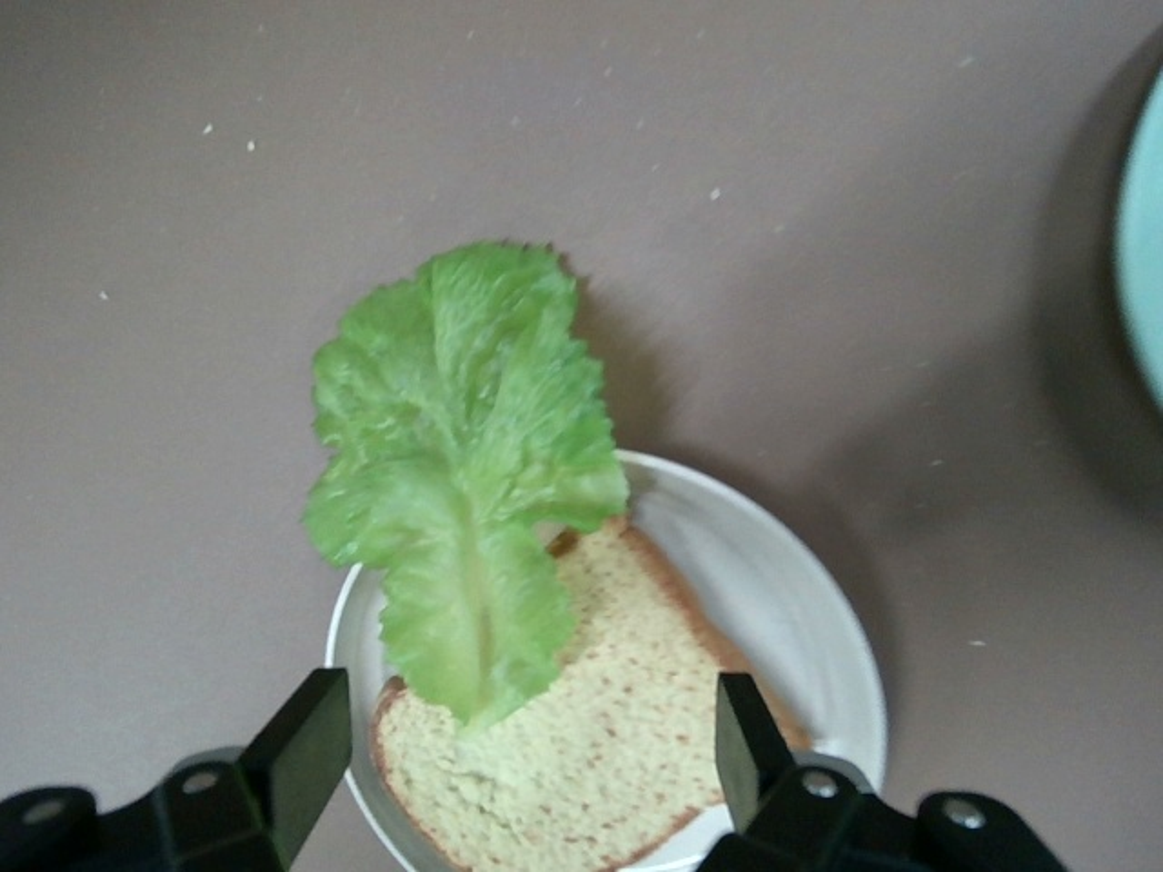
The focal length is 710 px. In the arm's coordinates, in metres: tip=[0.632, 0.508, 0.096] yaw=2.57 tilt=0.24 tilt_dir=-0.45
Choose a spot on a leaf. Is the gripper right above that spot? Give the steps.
Leaf: at (466, 505)
Going straight down, the gripper lands at: (607, 582)
Error right in the image: about -0.037 m
Error up in the image: about 0.033 m
Image right, in the arm's axes = (cos(yaw), sin(yaw)) = (cos(2.57), sin(2.57)) = (-0.841, 0.541)
Image up, in the arm's axes = (-sin(yaw), cos(yaw)) = (-0.541, -0.841)
Move = error right * image right + error up * image up = -0.037 * (-0.841, 0.541) + 0.033 * (-0.541, -0.841) = (0.013, -0.048) m
New position = tip + move = (0.632, 0.508) + (0.013, -0.048) = (0.645, 0.460) m
Length of the move = sqrt(0.013^2 + (-0.048)^2) = 0.050 m
Lined up (within 0.02 m)? 0.050 >= 0.02, so no
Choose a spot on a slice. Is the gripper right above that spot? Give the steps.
Slice: at (600, 727)
Going straight down, the gripper lands at: (607, 582)
Error right in the image: about -0.003 m
Error up in the image: about -0.054 m
Image right, in the arm's axes = (cos(yaw), sin(yaw)) = (cos(2.57), sin(2.57)) = (-0.841, 0.541)
Image up, in the arm's axes = (-sin(yaw), cos(yaw)) = (-0.541, -0.841)
Move = error right * image right + error up * image up = -0.003 * (-0.841, 0.541) + (-0.054) * (-0.541, -0.841) = (0.032, 0.044) m
New position = tip + move = (0.632, 0.508) + (0.032, 0.044) = (0.664, 0.552) m
Length of the move = sqrt(0.032^2 + 0.044^2) = 0.054 m
Lined up (within 0.02 m)? 0.054 >= 0.02, so no
